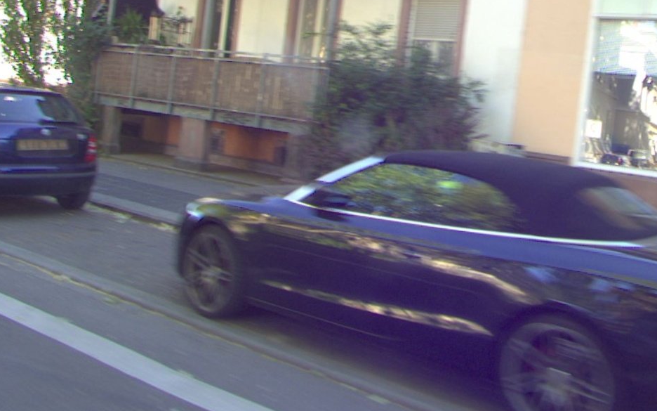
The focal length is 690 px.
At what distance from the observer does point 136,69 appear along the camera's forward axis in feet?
45.9

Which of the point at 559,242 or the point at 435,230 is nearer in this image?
the point at 559,242

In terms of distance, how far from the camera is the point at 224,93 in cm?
1245

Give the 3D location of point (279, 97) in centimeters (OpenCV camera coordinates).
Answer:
(-77, -172, 1158)

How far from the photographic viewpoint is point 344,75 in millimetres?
10563

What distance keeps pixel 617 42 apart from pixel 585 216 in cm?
665

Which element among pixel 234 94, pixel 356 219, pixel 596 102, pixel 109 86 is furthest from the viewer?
pixel 109 86

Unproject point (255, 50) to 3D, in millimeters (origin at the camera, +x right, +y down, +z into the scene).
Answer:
(-1424, -2979, 14030)

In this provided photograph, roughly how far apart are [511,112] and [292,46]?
193 inches

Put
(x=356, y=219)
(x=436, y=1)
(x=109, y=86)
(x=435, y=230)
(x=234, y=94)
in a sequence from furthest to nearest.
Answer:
(x=109, y=86), (x=234, y=94), (x=436, y=1), (x=356, y=219), (x=435, y=230)

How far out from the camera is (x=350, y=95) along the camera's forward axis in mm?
10885

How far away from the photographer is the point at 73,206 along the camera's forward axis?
9.27 metres

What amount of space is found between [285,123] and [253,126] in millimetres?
754

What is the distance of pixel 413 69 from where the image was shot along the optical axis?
9934 millimetres

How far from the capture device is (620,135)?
406 inches

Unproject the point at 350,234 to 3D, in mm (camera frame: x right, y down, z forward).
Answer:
(152, 172, 4481)

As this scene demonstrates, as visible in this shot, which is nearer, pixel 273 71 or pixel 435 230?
pixel 435 230

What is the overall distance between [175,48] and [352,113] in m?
6.22

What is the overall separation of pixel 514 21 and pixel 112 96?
8.30 metres

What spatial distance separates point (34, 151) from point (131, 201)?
1.79 meters

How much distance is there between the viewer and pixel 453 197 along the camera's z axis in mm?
4238

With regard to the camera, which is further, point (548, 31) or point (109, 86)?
point (109, 86)

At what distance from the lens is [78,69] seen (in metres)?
15.1
